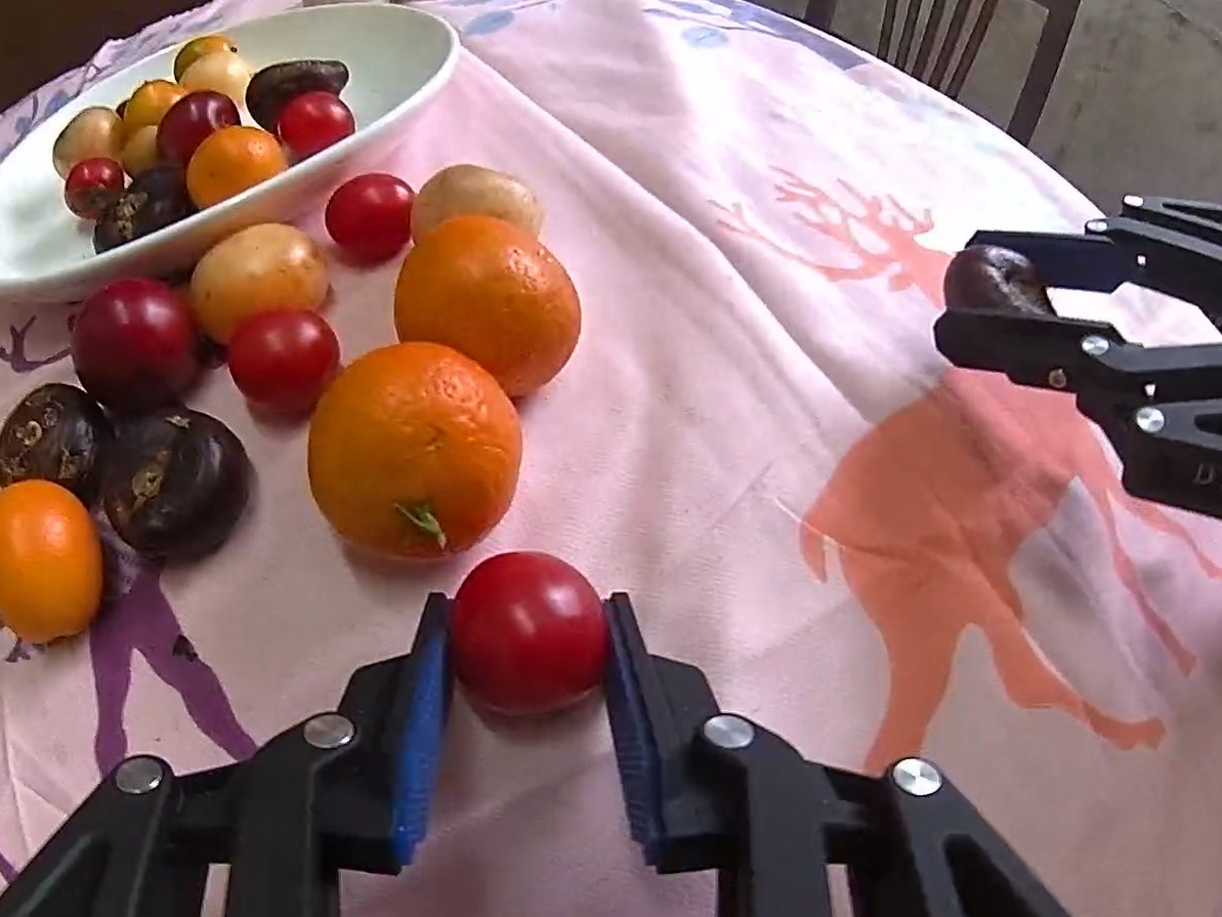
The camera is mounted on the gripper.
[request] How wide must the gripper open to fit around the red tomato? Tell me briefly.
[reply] roughly 2.8 cm
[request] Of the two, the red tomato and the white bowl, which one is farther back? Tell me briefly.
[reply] It would be the white bowl.
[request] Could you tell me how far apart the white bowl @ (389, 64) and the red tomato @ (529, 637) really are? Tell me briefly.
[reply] Close to 29.0 cm.
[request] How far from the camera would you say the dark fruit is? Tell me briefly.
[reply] Its depth is about 13.8 cm.
